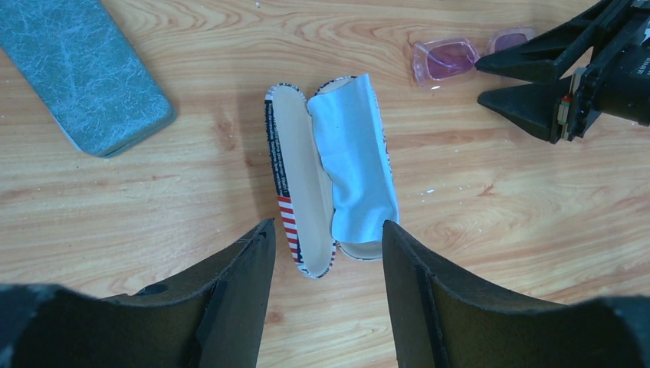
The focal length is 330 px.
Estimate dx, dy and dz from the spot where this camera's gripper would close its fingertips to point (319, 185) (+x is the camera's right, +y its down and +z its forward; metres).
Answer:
(-0.009, -0.019, 0.145)

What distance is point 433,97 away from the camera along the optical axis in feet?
1.137

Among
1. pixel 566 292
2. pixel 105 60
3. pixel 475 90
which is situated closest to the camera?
pixel 105 60

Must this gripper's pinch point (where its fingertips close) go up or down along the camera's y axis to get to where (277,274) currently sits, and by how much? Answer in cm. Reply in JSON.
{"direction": "down", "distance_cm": 6.1}

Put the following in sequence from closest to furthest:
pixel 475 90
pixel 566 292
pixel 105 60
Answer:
pixel 105 60 < pixel 475 90 < pixel 566 292

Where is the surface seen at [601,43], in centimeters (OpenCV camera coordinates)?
(22.8, -12.1, 27.6)

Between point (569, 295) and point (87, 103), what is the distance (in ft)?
1.758

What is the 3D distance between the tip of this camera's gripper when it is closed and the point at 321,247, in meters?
0.138

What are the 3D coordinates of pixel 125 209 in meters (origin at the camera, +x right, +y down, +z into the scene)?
(-0.163, 0.018, 0.261)

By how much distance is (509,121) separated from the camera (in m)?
0.378

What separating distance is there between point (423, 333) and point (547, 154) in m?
0.400

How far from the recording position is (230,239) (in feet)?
0.938

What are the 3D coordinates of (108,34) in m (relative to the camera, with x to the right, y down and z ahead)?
(-0.153, -0.105, 0.226)

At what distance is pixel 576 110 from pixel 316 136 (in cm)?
22.3

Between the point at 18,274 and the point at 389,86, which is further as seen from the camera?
the point at 389,86

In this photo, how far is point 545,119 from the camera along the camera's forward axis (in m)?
0.319

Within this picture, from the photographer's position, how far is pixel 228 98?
28.4cm

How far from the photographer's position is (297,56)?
0.991ft

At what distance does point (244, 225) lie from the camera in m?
0.290

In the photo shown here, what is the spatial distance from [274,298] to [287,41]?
0.764 feet

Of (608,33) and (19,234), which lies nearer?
(19,234)

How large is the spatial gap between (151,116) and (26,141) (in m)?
0.097

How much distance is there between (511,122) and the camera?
0.379m

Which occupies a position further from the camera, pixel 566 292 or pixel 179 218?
pixel 566 292

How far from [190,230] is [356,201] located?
0.143 meters

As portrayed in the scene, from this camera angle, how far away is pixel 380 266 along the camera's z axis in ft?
1.082

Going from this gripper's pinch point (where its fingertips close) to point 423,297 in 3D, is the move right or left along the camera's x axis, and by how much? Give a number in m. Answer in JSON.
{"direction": "right", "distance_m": 0.025}
